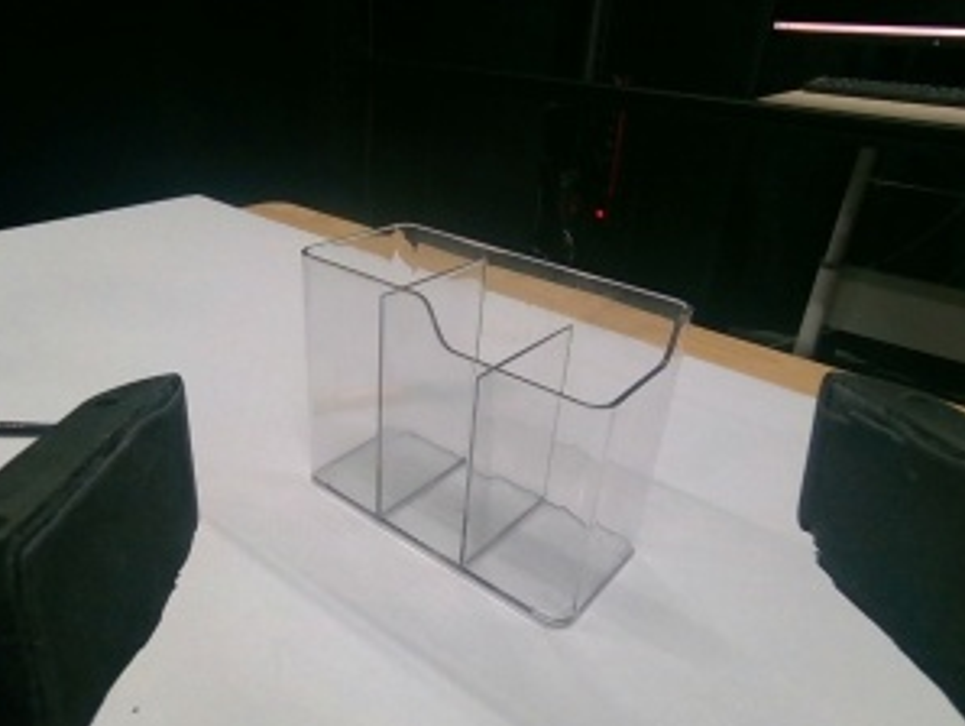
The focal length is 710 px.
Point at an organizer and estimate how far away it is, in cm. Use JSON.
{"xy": [493, 416], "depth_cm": 21.8}
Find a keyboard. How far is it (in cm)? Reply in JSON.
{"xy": [943, 95], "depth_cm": 117.8}
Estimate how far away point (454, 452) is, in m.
0.24
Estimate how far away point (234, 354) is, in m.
0.40
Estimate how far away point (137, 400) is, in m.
0.09
